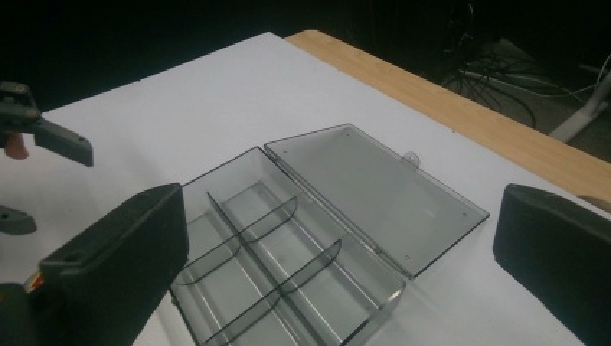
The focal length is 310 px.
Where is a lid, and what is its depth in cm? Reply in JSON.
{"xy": [399, 209], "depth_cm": 29.6}
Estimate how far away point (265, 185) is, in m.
0.323
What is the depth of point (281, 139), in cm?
37.4
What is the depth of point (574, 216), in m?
0.068
